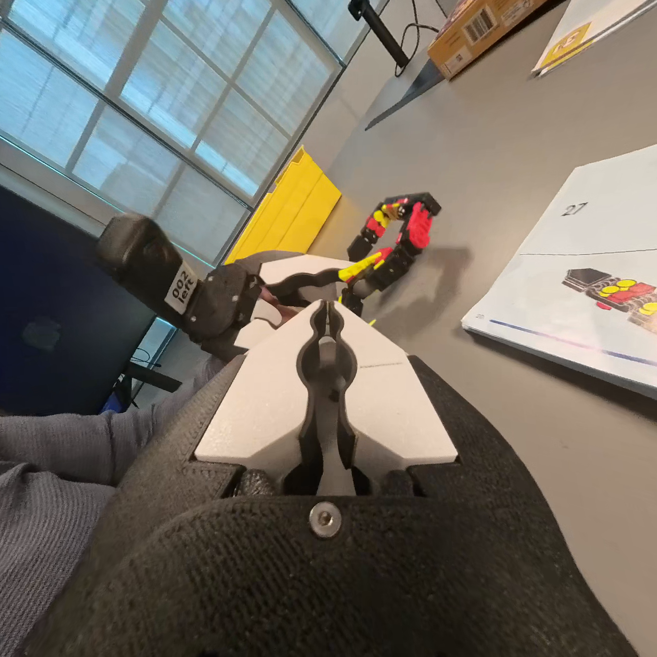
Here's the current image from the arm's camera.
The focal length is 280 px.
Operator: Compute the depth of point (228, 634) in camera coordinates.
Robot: 1.5 inches
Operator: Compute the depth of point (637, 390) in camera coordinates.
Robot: 3.4 inches
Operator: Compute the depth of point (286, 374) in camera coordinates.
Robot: 3.5 inches
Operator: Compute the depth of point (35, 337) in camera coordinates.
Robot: 53.3 inches
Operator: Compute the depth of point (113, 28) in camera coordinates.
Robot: 82.7 inches
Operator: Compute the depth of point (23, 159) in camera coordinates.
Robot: 86.4 inches
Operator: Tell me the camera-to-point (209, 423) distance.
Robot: 2.9 inches
